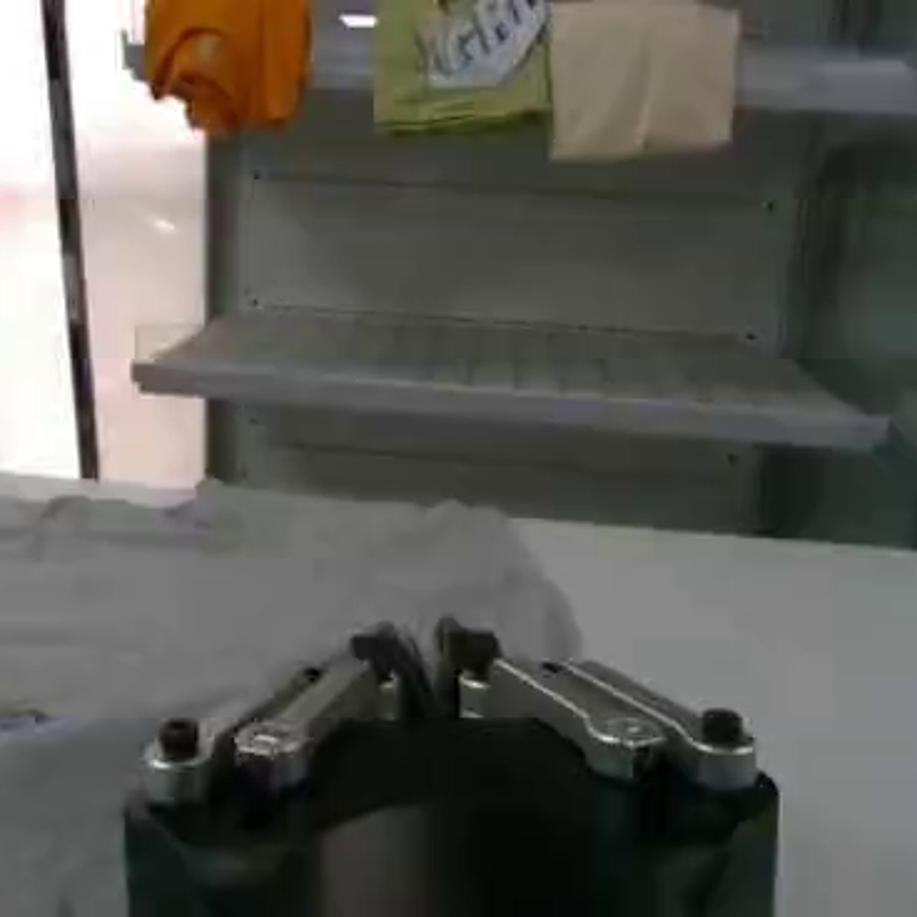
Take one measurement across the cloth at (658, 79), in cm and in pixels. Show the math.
Physical span: about 18.9 cm
Edges: (551, 79), (733, 79)
Apparent span = 733 - 551 = 182 px
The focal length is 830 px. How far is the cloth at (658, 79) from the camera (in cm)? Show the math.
Distance = focal length * physical span / apparent span = 830 * 18.9 / 182 = 86.2 cm
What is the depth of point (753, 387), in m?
1.051
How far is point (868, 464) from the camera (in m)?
1.017
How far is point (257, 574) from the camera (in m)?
0.400
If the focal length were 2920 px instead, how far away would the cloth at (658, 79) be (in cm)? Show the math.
Distance = focal length * physical span / apparent span = 2920 * 18.9 / 182 = 303.2 cm
